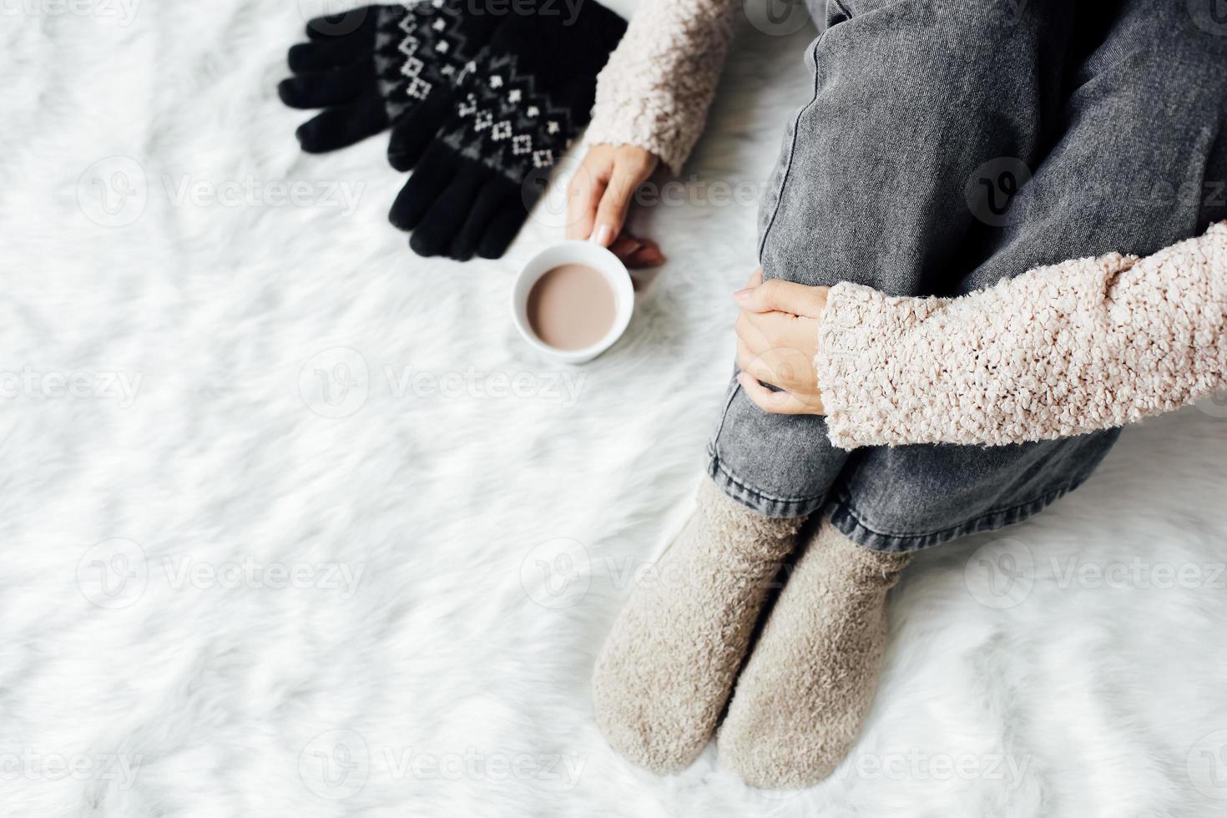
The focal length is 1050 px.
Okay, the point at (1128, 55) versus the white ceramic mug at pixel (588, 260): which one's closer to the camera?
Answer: point at (1128, 55)
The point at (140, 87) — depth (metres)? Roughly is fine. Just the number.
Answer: 0.78
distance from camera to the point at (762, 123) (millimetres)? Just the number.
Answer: 772
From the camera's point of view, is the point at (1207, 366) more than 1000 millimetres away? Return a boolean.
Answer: False
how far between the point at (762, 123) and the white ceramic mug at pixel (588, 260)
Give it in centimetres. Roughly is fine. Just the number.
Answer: 17
